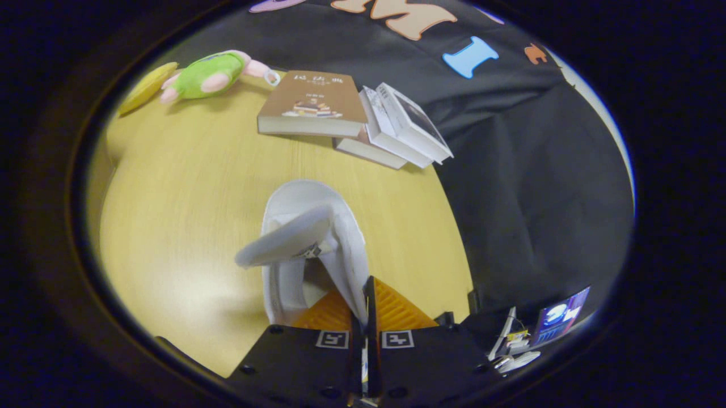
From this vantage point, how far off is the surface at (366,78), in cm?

52.8 cm

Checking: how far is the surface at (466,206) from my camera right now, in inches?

31.3 in

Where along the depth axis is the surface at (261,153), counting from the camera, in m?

0.225 m

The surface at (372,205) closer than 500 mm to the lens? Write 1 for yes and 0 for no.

1

